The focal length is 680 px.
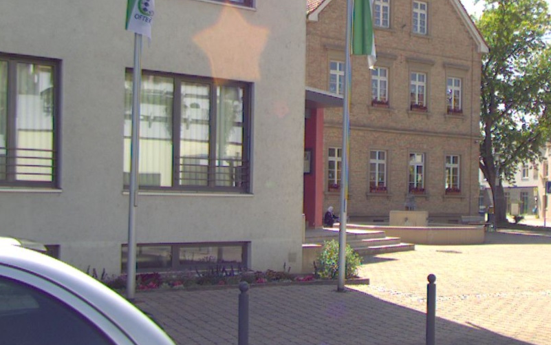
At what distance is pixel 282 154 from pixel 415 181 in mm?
23778

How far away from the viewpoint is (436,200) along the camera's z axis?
36.2 m

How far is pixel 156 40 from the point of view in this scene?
11.6 meters

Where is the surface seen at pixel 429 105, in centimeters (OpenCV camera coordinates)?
(830, -344, 3609)

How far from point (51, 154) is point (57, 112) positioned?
65 cm

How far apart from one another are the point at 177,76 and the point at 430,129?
2567 cm

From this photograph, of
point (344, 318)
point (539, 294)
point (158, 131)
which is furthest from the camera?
point (158, 131)

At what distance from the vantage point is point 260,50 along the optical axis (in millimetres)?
12512

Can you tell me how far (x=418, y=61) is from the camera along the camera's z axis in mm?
35738

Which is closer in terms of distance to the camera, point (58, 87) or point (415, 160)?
point (58, 87)

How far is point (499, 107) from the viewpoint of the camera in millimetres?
46710

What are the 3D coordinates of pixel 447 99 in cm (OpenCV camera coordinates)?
(945, -384, 3683)

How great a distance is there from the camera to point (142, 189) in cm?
1139

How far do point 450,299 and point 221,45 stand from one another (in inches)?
228

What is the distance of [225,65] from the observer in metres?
12.2

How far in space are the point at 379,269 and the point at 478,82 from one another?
3300 centimetres

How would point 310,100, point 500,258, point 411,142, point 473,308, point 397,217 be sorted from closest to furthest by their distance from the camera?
point 473,308, point 500,258, point 310,100, point 397,217, point 411,142

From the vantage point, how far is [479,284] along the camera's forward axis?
37.5ft

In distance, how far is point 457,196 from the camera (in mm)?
36879

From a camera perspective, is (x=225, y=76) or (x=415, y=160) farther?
(x=415, y=160)

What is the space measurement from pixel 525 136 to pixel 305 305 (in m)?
38.4

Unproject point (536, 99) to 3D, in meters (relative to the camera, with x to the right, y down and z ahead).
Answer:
(16.07, -4.28, 41.08)

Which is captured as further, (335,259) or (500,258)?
(500,258)
